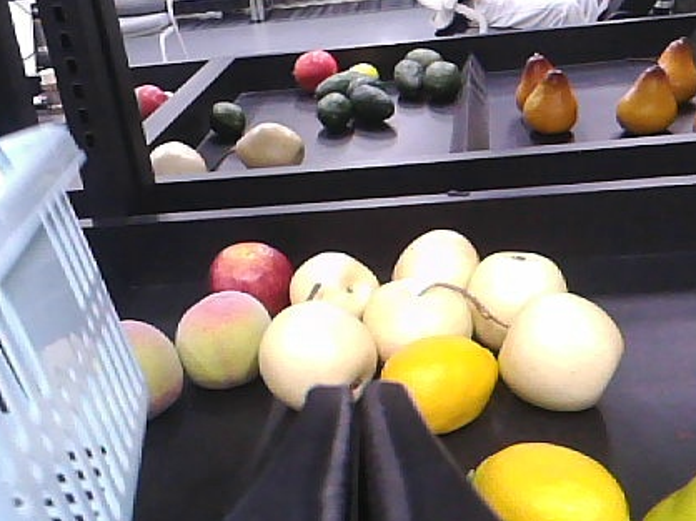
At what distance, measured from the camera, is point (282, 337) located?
586 millimetres

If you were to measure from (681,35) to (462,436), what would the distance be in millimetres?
1160

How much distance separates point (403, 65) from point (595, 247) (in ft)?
2.352

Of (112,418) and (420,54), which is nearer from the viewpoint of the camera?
(112,418)

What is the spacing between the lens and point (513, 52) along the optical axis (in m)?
1.501

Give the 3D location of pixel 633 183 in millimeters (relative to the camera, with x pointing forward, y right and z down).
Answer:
(766, 266, -71)

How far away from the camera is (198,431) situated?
1.986ft

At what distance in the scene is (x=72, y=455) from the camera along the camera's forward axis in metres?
0.351

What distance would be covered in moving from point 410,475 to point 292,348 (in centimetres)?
49.2

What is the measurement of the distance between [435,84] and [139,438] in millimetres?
1009

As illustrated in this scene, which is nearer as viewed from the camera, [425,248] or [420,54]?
[425,248]

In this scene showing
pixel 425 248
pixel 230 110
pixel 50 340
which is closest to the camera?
pixel 50 340

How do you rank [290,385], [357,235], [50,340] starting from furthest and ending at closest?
1. [357,235]
2. [290,385]
3. [50,340]

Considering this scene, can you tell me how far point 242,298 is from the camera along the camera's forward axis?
66.0 centimetres

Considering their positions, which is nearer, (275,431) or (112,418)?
(112,418)

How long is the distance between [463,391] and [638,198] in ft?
1.056

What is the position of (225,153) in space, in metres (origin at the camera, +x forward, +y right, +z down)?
(1.244, -0.186, -0.161)

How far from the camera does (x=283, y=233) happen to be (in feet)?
2.657

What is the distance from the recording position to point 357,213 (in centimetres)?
79.5

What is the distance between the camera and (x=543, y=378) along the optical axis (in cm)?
55.0

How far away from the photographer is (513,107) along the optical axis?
1.289 m

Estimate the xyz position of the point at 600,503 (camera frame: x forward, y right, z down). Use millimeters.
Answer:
(423, 128, 124)

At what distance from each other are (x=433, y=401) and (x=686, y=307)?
0.273m
